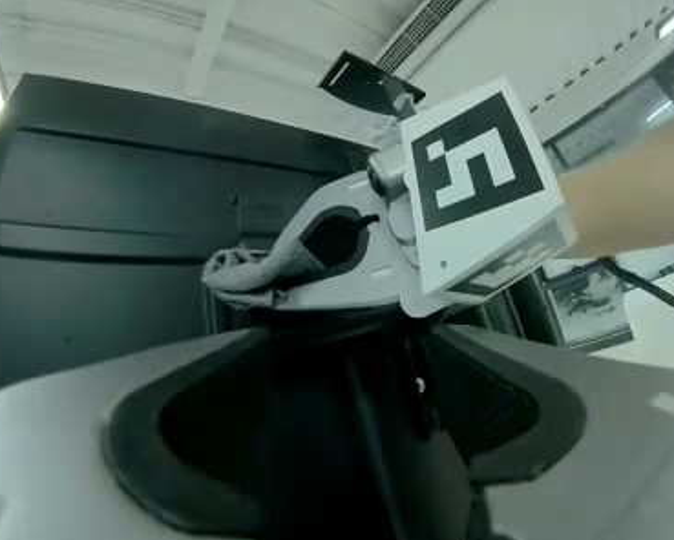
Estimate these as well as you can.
| lens-to-point at [238, 278] distance | 172 mm |
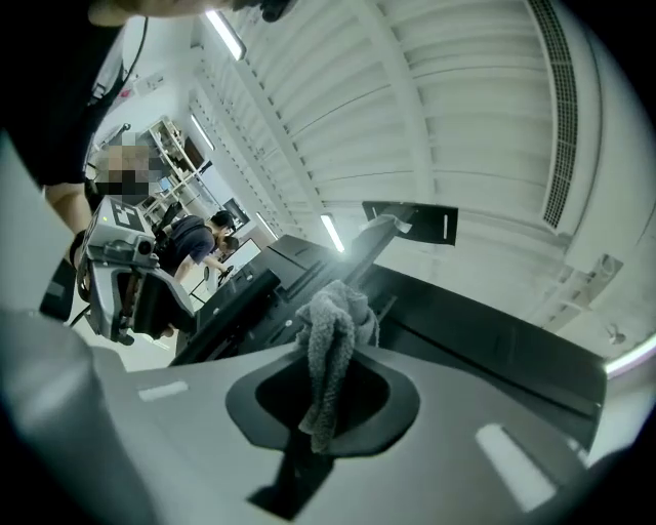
| lens-to-point at [326, 203] distance | 2500 mm |
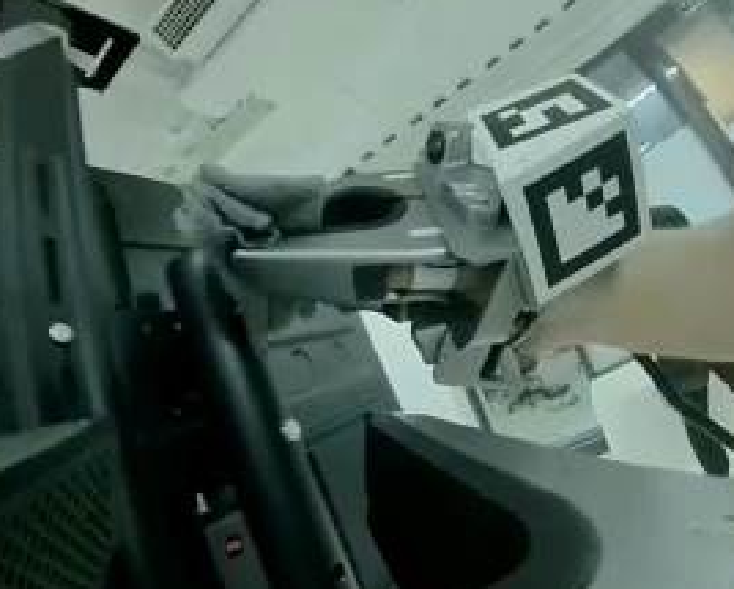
| lens-to-point at [110, 179] distance | 401 mm |
